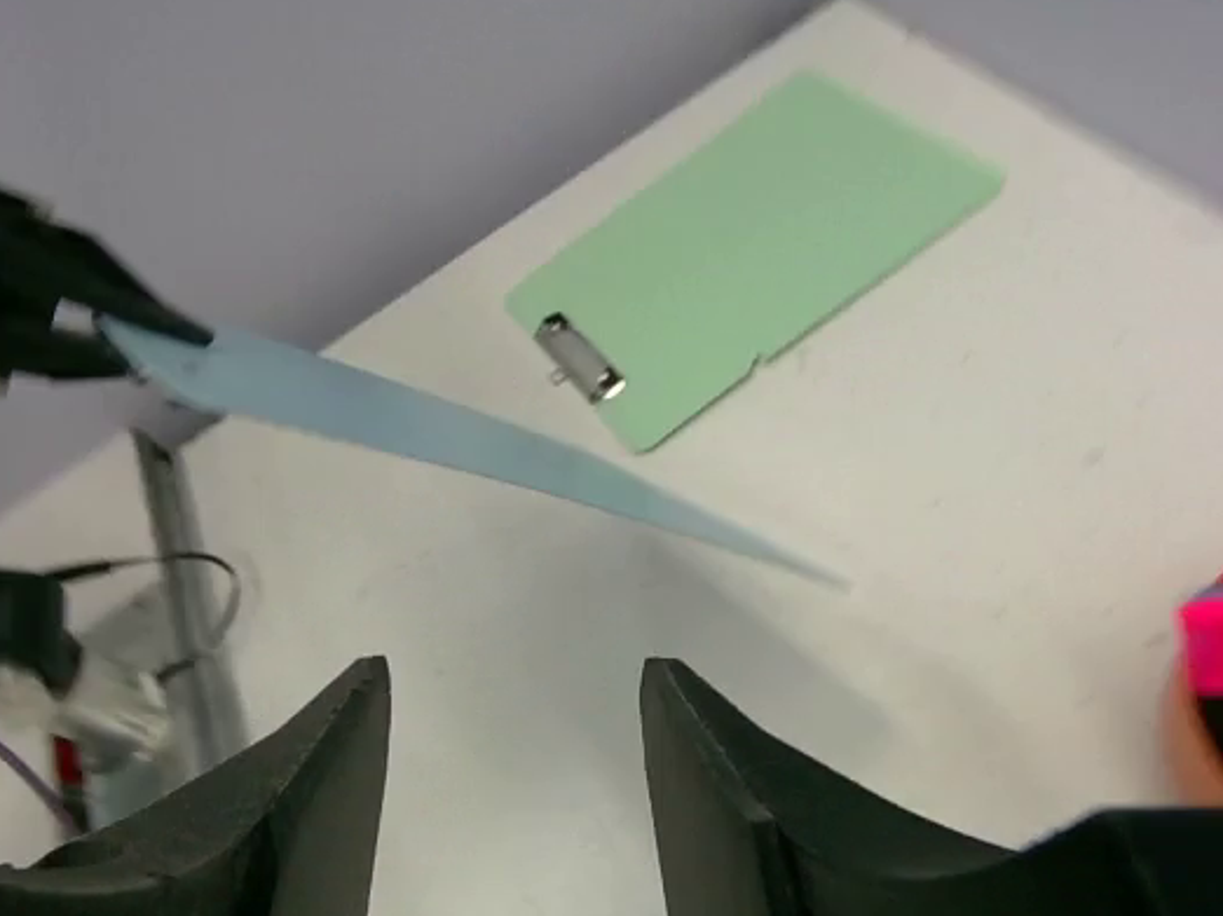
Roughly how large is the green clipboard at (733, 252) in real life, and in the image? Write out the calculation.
Actual span ≈ 27.9 cm
Opposite edges: (596, 354), (907, 125)
Span in pixels = √((907 - 596)² + (354 - 125)²) = 386 px
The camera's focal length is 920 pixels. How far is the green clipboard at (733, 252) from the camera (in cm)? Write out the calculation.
Distance = focal length · actual span / span in pixels = 920 · 27.9 / 386 = 66.5 cm
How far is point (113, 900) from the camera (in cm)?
4.9
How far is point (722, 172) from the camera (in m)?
0.72
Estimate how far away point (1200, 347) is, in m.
0.50
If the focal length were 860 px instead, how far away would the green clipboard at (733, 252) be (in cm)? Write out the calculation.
Distance = focal length · actual span / span in pixels = 860 · 27.9 / 386 = 62.2 cm
